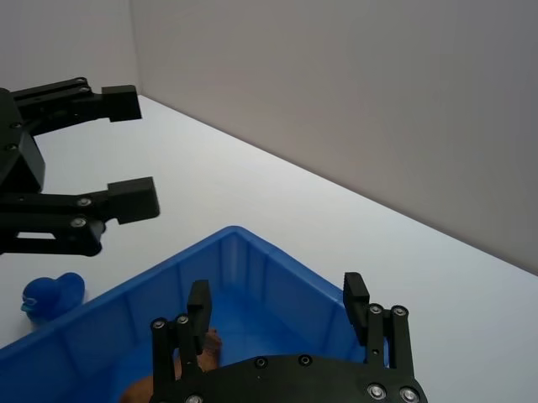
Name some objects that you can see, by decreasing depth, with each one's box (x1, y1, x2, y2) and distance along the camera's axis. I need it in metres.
blue plastic bin: [0, 227, 364, 403]; 0.318 m
blue rubber duck: [21, 273, 85, 325]; 0.279 m
brown object: [120, 329, 222, 403]; 0.225 m

